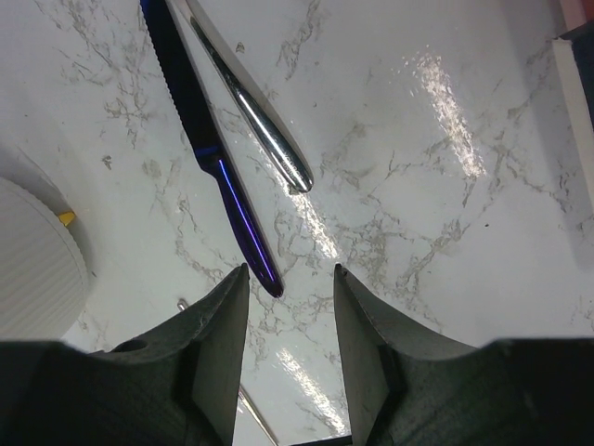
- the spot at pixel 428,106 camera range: 18.8 centimeters.
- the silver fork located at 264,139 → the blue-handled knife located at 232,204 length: 4.8 centimeters.
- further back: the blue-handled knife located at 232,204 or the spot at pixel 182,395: The blue-handled knife located at 232,204.
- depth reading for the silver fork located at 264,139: 21.1 centimeters.
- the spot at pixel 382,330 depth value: 8.3 centimeters.
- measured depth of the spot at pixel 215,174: 22.3 centimeters.
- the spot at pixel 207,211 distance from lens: 24.3 centimeters.
